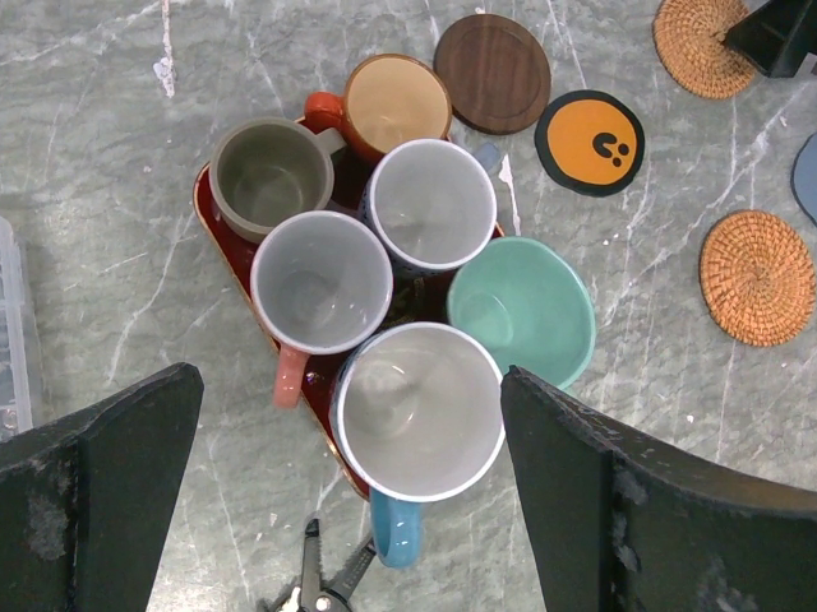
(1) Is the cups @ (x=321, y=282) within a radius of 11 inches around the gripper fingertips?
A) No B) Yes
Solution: B
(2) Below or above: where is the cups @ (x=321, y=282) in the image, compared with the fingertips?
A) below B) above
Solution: B
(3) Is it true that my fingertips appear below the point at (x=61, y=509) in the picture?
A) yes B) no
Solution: B
